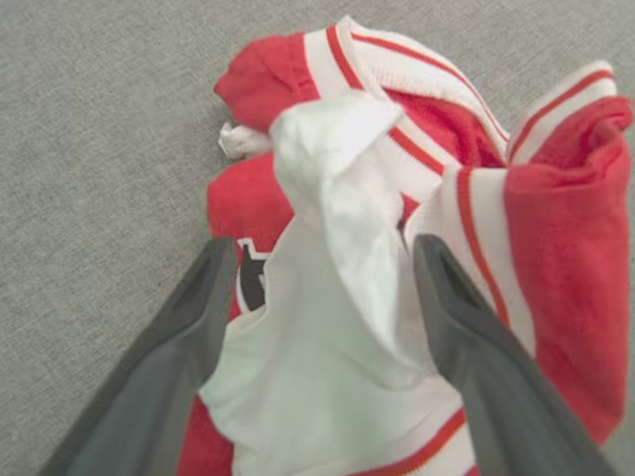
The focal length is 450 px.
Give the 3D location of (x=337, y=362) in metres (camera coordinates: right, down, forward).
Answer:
(0.005, 0.031, 0.113)

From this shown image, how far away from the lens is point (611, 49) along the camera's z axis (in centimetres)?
27.1

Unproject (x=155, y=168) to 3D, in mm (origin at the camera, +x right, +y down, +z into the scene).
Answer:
(-68, -30, 186)

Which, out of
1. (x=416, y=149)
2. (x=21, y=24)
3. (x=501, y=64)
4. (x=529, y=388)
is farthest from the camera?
(x=501, y=64)

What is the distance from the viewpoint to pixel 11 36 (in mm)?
199

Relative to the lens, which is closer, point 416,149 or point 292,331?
point 292,331

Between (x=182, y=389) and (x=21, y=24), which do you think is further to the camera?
(x=21, y=24)

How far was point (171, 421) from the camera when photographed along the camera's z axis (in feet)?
0.224

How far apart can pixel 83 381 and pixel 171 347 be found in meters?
0.105

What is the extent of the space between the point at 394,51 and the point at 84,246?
0.442 ft

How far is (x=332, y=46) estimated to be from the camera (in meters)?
0.147

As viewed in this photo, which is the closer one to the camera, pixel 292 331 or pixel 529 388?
pixel 529 388

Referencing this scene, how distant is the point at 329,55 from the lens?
0.146 m

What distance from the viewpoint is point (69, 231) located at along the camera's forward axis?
170 millimetres

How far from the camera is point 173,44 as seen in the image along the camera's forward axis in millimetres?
210

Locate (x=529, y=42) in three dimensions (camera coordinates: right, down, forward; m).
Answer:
(0.124, -0.114, 0.257)

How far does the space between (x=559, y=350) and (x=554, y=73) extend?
207mm

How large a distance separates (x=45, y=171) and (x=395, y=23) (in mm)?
189

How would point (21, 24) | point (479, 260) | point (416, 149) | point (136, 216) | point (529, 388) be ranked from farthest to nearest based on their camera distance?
point (21, 24)
point (136, 216)
point (416, 149)
point (479, 260)
point (529, 388)

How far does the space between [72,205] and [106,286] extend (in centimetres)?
3.7

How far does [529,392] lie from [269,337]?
66 mm

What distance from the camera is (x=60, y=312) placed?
16.0 centimetres

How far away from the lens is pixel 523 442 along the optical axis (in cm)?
6.3
